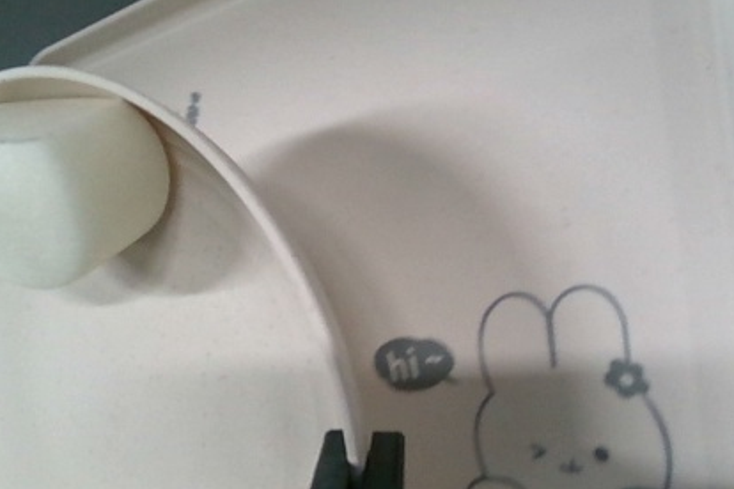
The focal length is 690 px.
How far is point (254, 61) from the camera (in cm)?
23.7
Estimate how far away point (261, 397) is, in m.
0.174
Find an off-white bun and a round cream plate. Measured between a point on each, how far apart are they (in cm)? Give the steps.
Off-white bun: pixel (39, 188), depth ≈ 14.9 cm
Round cream plate: pixel (89, 415), depth ≈ 20.3 cm
Offset in the image plane ≈ 6.5 cm
Depth offset = 20.3 - 14.9 = 5.4 cm
Distance = √(offset in the image plane² + depth offset²) = √(6.5² + 5.4²) = 8.5 cm
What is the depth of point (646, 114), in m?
0.168
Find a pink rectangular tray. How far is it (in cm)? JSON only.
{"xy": [603, 167], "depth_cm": 17.3}
